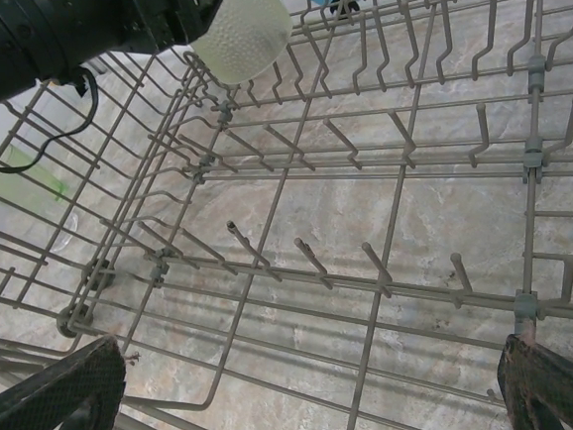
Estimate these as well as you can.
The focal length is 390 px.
### Compared with the tines located at column 377, row 267, is the spot at pixel column 332, row 111 closer to the camera?
no

### Quick check: how far is the tines located at column 377, row 267 from the spot at pixel column 333, row 288? Roughly is fine.
48 mm

### The cup located at column 244, row 28 is how far from the camera? Roughly is fine.
284 mm

